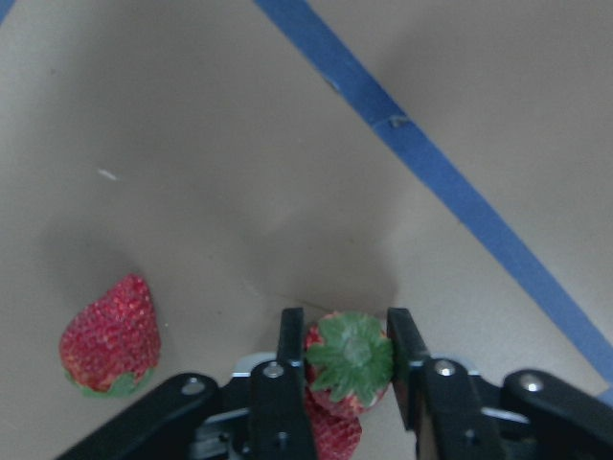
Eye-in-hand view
**Question:** Can you tell if point (540,428) is more than 1.6 inches away from the camera? Write 1 for yes and 0 for no.
**Answer:** 1

**Question:** Which of point (384,255) and point (533,401) is the camera farther from?
**Answer:** The farther one is point (384,255).

**Question:** camera to point (315,131) distance pls
**Answer:** The camera is 5.1 inches from point (315,131).

**Question:** Check: point (192,427) nearer than 7 inches to camera? Write 1 for yes and 0 for no.
**Answer:** 1

**Question:** depth of point (495,135)
**Answer:** 5.0 inches or so.

**Question:** What's the z-distance of point (56,207) from the camera?
**Answer:** The depth is 5.7 inches.

